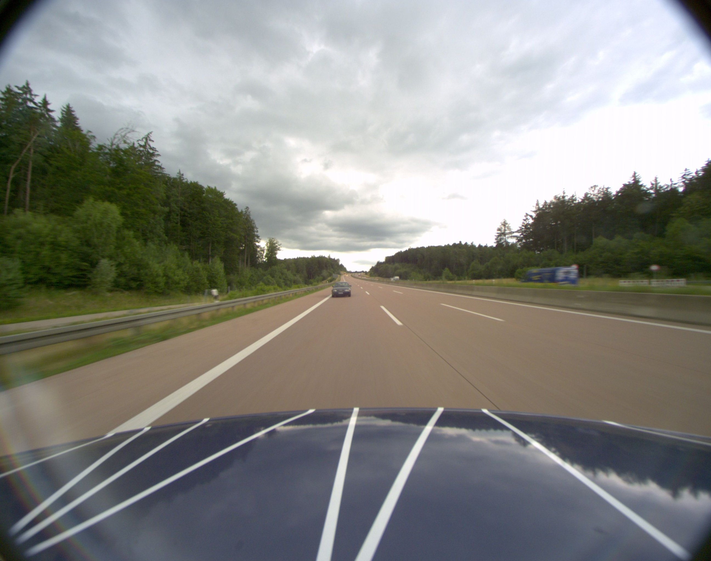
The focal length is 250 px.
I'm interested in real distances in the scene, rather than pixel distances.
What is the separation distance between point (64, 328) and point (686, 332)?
115 ft

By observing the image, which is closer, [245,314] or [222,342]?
[222,342]

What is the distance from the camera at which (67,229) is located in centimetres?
2710

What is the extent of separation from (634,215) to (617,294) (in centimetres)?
9602

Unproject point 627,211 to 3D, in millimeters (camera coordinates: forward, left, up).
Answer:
(71375, -77323, 20599)

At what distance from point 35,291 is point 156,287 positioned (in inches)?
634

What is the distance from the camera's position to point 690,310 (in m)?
7.24

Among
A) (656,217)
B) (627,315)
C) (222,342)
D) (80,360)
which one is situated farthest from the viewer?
(656,217)

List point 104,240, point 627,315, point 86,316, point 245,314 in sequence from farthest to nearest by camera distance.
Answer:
1. point 104,240
2. point 86,316
3. point 245,314
4. point 627,315

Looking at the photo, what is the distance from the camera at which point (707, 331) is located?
6.76 m

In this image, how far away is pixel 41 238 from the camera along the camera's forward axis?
2492cm

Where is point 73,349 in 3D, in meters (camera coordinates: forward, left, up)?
(5.25, 5.96, -1.39)

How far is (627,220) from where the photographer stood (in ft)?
239

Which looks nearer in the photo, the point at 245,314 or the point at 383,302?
the point at 245,314

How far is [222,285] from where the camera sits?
196 feet

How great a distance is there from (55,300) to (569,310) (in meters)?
44.0

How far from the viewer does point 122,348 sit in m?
6.24

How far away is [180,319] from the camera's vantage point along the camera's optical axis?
8.32m

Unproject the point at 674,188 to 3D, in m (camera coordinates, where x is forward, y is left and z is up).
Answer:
(66.70, -84.85, 25.36)

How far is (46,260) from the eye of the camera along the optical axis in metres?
25.1

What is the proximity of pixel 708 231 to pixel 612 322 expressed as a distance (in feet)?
208

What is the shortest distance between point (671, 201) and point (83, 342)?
111 m

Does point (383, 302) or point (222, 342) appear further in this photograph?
point (383, 302)
